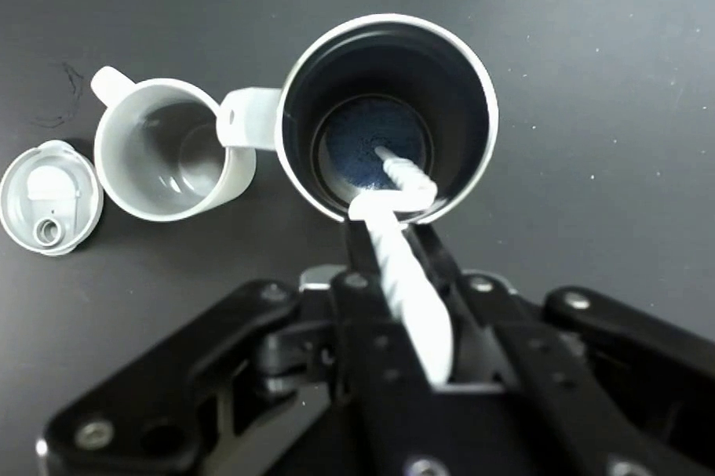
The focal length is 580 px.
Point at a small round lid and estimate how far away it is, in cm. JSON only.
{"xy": [49, 187], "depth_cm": 47.5}
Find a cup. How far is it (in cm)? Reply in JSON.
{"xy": [172, 175], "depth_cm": 45.3}
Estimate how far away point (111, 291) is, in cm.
48.4
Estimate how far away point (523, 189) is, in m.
0.44
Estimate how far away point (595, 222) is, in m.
0.43
